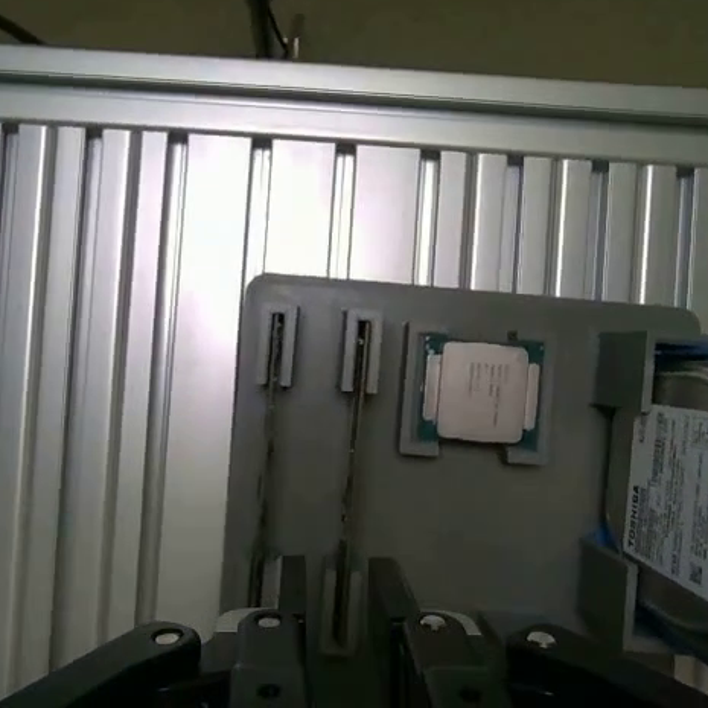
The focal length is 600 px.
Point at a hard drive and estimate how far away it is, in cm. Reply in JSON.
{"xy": [693, 475], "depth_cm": 20.7}
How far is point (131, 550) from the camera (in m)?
0.280
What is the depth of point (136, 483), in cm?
28.1
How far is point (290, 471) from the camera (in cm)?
27.1
